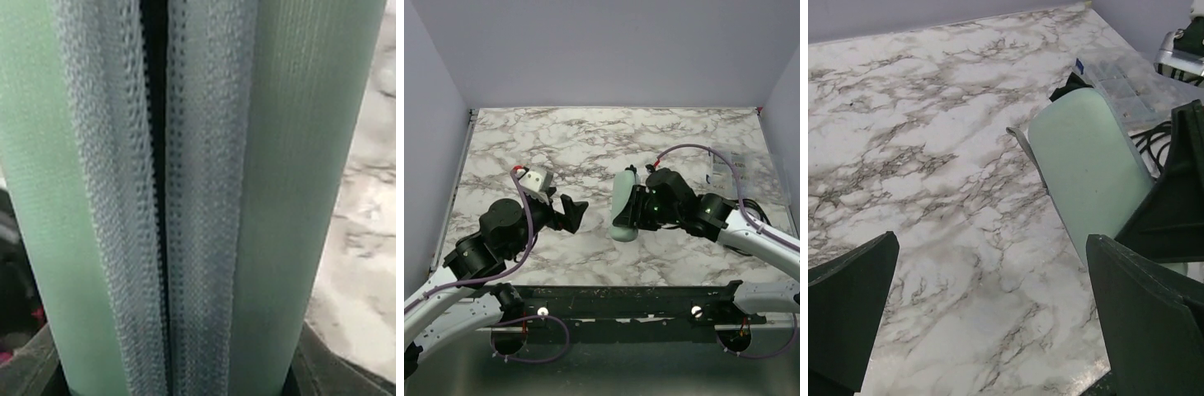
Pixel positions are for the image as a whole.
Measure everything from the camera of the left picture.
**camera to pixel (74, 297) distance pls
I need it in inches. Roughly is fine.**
Roughly 3 in

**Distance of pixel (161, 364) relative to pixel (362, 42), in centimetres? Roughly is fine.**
Roughly 5 cm

